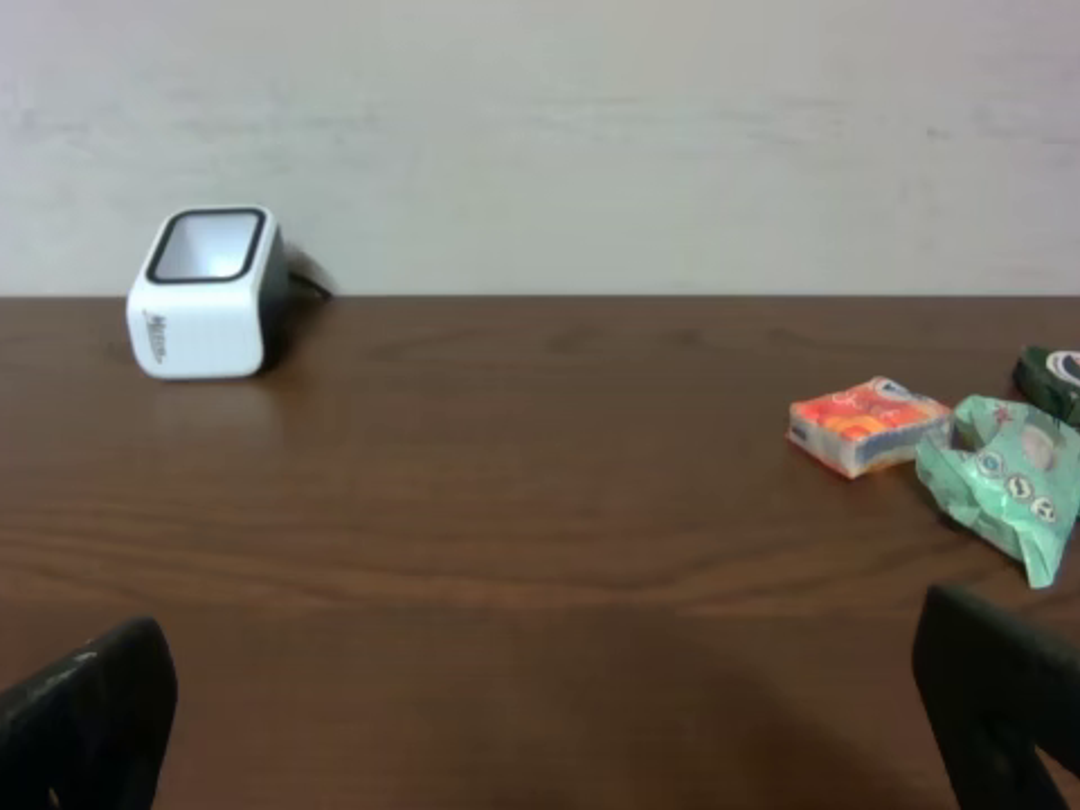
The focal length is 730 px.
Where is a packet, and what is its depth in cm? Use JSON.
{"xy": [1009, 484], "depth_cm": 34.0}
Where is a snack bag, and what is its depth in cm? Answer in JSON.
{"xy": [858, 426], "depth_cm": 39.1}
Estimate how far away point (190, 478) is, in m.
0.409
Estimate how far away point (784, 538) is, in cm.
35.8
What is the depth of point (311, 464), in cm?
42.0
